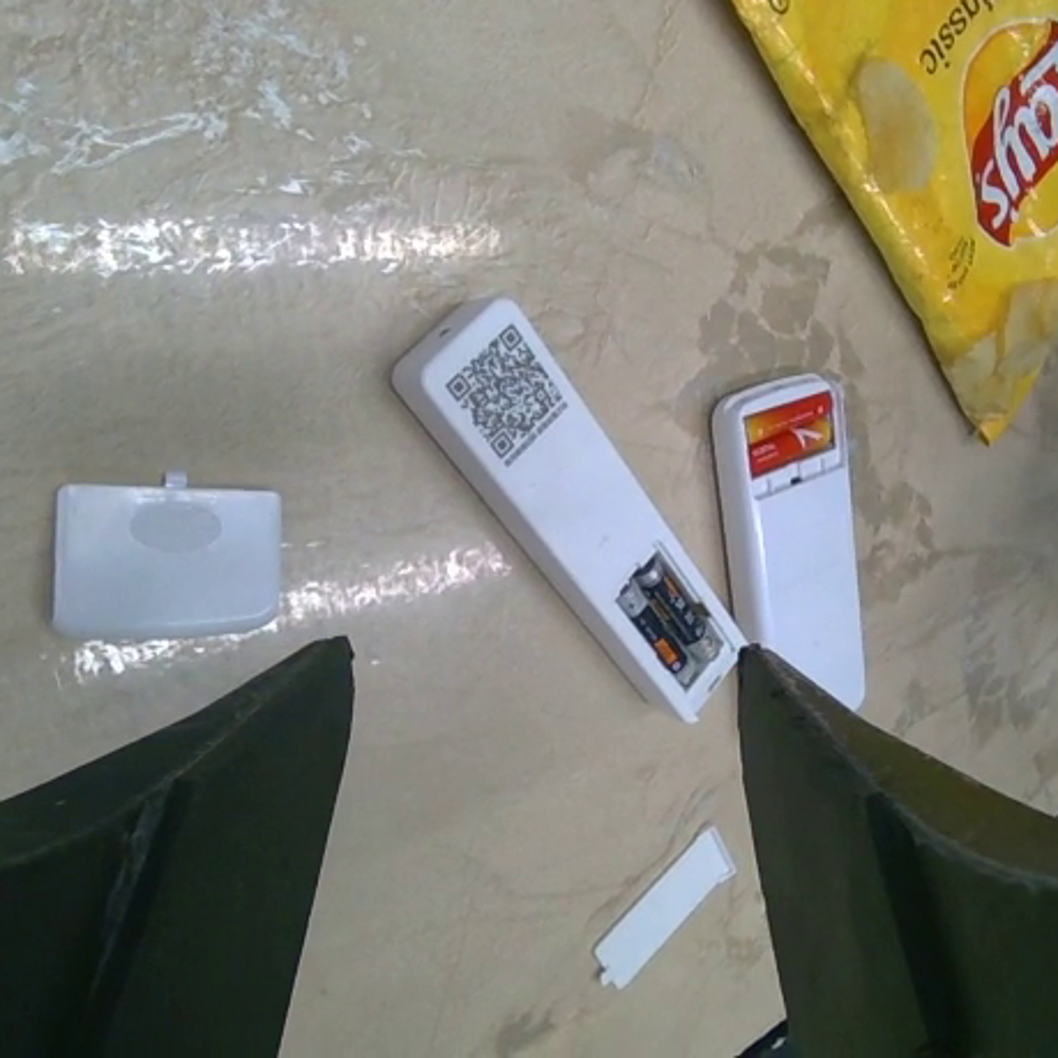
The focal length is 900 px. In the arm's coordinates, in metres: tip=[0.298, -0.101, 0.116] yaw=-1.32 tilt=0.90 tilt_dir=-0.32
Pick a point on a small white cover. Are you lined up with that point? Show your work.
Small white cover: pixel (169, 561)
Spot straight below the gripper: (328, 563)
Gap right in the picture ≈ -0.039 m
Gap up in the picture ≈ 0.005 m
Picture right, in the arm's axes = (cos(yaw), sin(yaw)) = (cos(-1.32), sin(-1.32)) = (0.248, -0.969)
Picture up, in the arm's axes = (-sin(yaw), cos(yaw)) = (0.969, 0.248)
Move = gap right × picture right + gap up × picture up = -0.039 × (0.248, -0.969) + 0.005 × (0.969, 0.248) = (-0.005, 0.039) m
Target = tip + move = (0.298, -0.101) + (-0.005, 0.039) = (0.293, -0.062) m
Length of the move = √((-0.005)² + 0.039²) = 0.039 m
Lined up (within 0.02 m)? 0.039 ≥ 0.02, so no
